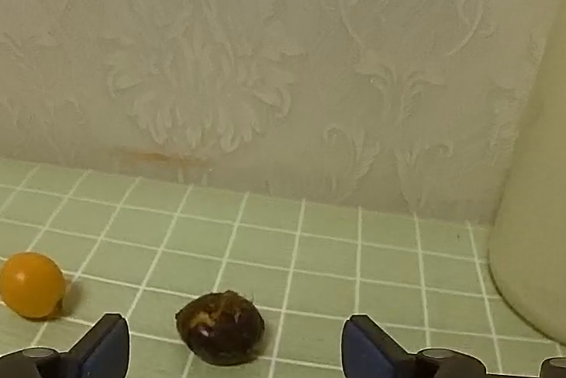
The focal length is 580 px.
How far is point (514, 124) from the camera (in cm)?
35.5
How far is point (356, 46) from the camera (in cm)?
35.4
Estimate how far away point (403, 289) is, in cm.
31.1
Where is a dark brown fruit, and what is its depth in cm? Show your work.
Pixel: (220, 326)
Opposite edges: (186, 345), (260, 313)
Apparent size = √((260 - 186)² + (345 - 313)²) = 81 px
Physical size ≈ 3.7 cm
Distance from the camera = focal length · physical size / apparent size = 580 · 3.7 / 81 = 26.5 cm
